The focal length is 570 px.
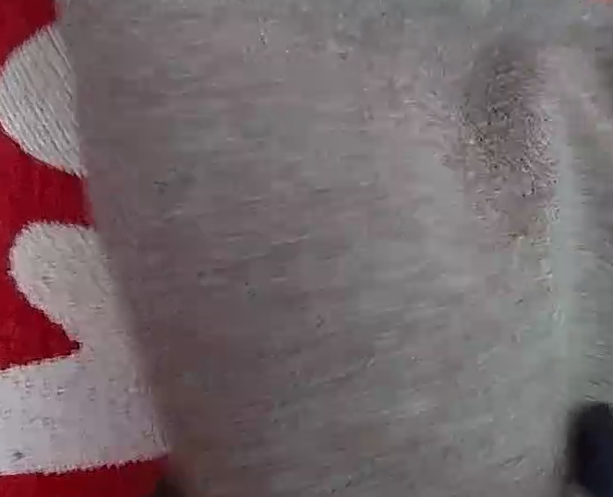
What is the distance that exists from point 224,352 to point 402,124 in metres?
0.054

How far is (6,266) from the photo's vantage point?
131 millimetres

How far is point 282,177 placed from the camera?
0.094 m

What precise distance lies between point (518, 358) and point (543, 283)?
0.71 inches

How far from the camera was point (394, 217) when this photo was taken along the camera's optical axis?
97 mm

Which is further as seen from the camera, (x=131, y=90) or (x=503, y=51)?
(x=503, y=51)

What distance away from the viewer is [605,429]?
96 mm

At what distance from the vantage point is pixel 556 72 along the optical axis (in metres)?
0.130

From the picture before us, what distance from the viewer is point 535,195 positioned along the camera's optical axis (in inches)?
4.40

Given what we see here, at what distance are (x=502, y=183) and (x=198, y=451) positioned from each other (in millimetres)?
79

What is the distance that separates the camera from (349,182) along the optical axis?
3.82 inches

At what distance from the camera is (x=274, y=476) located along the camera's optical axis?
0.281ft

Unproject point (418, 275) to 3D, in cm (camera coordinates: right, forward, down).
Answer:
(1.9, 9.4, 0.5)

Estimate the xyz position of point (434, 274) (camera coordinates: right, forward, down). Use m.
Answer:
(0.022, 0.096, 0.004)

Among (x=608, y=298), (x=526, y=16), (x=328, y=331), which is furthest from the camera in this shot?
(x=526, y=16)

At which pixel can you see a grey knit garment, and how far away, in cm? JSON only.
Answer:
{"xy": [383, 225], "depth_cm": 9.6}

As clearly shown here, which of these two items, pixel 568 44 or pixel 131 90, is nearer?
pixel 131 90

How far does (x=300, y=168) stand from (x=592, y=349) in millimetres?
73
